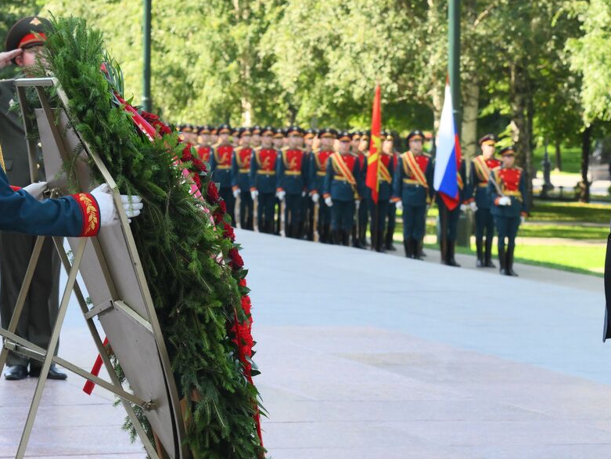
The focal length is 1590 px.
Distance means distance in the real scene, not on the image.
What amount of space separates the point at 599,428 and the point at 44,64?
4.41m

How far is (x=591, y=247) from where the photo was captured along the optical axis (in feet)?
92.2

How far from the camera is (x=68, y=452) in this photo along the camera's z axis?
741 cm

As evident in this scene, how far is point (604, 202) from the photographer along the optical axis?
52.0m

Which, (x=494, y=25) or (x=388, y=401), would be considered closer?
(x=388, y=401)

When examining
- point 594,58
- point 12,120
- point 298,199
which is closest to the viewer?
point 12,120

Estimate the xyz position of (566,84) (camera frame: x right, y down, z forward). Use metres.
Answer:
(6.40, -3.55, 39.29)

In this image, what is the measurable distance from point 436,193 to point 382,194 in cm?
257

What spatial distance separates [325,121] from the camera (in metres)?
48.0

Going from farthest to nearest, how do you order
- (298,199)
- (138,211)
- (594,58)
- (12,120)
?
(594,58)
(298,199)
(12,120)
(138,211)

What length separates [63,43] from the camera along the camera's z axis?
193 inches

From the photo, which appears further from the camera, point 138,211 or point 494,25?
point 494,25

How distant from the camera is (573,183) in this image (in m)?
68.3

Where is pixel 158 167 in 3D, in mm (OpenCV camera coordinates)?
(-453, -192, 4900)

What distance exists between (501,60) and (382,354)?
26146 millimetres

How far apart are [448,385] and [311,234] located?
17.0 m

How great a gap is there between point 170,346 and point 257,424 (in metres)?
0.40

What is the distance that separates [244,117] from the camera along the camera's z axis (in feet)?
141

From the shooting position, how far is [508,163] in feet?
71.1

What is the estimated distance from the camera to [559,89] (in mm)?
40665

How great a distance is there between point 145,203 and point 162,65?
37824mm

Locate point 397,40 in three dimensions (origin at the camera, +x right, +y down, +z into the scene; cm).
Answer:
(199, -408, 3446)

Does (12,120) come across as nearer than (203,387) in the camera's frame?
No
